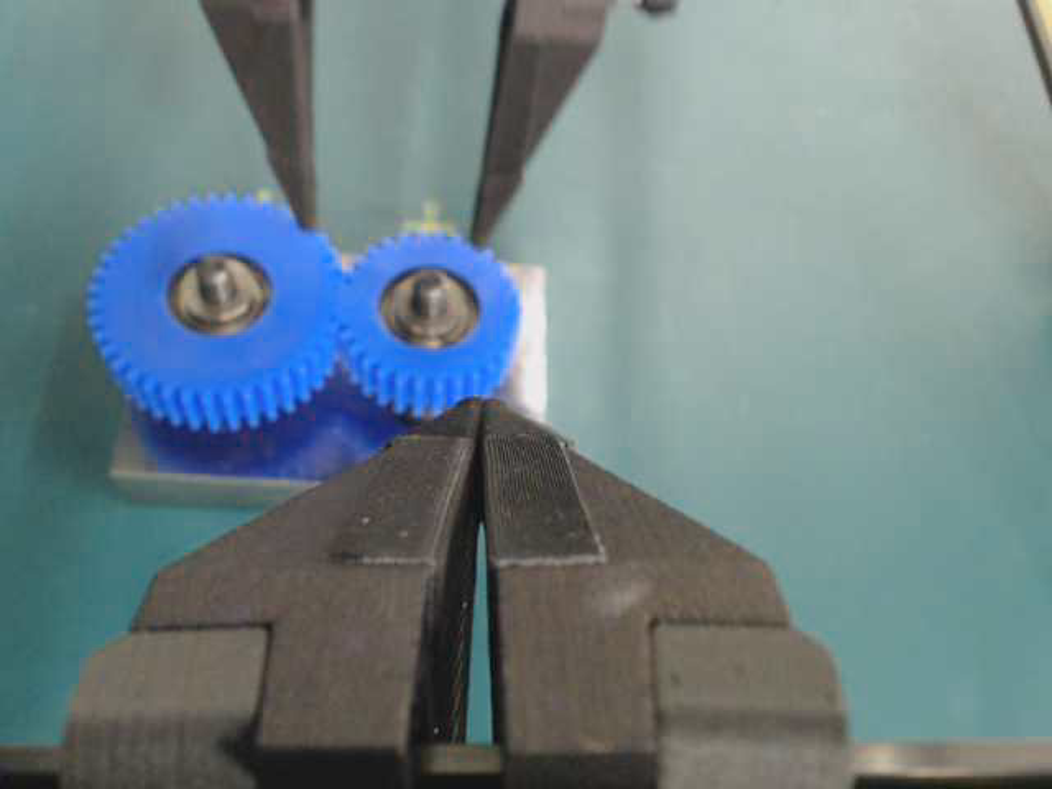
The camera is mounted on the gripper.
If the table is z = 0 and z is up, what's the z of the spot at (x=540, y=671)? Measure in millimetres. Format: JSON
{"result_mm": 279}
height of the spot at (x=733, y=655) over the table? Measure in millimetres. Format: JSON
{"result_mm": 280}
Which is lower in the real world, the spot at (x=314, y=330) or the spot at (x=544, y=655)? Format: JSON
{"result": "spot at (x=314, y=330)"}
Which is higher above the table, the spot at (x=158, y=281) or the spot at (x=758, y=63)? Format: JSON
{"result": "spot at (x=158, y=281)"}
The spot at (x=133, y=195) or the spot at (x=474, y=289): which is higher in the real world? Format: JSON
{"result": "spot at (x=474, y=289)"}
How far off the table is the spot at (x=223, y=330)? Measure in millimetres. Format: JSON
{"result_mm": 62}
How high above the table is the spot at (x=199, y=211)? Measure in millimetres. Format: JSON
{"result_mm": 61}
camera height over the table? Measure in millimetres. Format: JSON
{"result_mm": 346}
